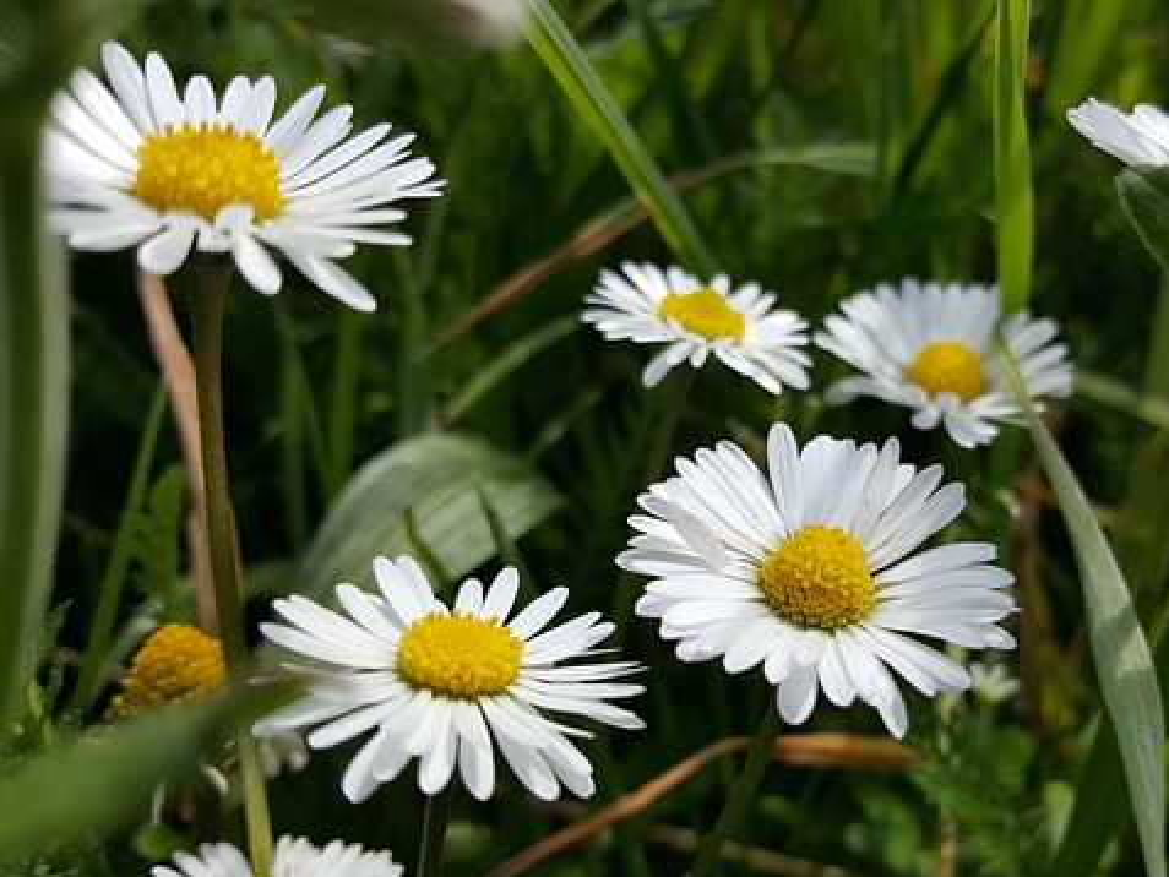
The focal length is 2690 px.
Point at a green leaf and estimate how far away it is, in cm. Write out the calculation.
Pixel: (430, 503)
Endpoints: (300, 562), (537, 474)
Span in the image = √((537 - 300)² + (562 - 474)²) = 253 px
Actual span ≈ 1.8 cm
Distance from the camera = focal length · actual span / span in the image = 2690 · 1.8 / 253 = 19.1 cm
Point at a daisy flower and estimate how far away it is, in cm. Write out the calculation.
Pixel: (817, 572)
Endpoints: (631, 523), (1013, 611)
Span in the image = √((1013 - 631)² + (611 - 523)²) = 392 px
Actual span ≈ 2.2 cm
Distance from the camera = focal length · actual span / span in the image = 2690 · 2.2 / 392 = 15.1 cm
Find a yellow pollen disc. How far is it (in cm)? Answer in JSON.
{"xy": [209, 170], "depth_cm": 14.8}
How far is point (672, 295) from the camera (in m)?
0.192
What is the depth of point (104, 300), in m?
0.217
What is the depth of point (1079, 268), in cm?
23.2
